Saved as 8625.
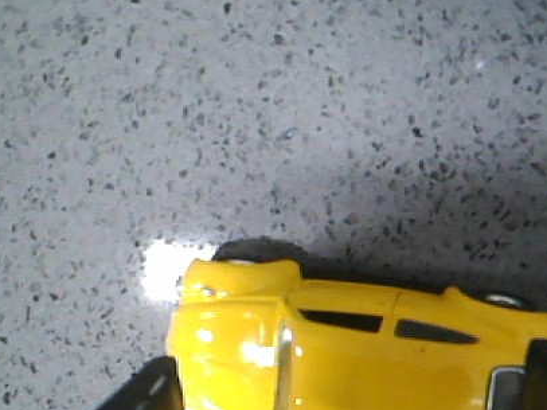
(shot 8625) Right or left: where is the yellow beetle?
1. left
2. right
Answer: 2
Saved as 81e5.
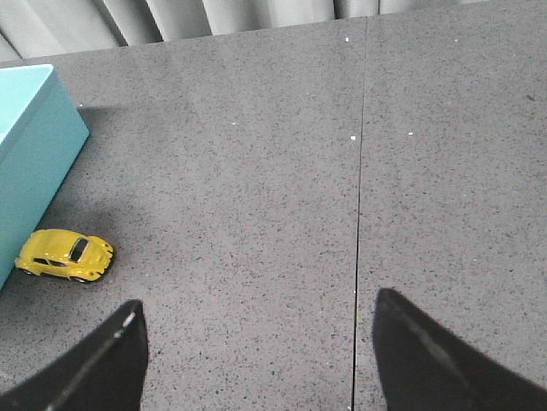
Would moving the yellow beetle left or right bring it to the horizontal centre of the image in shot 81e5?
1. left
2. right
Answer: 2
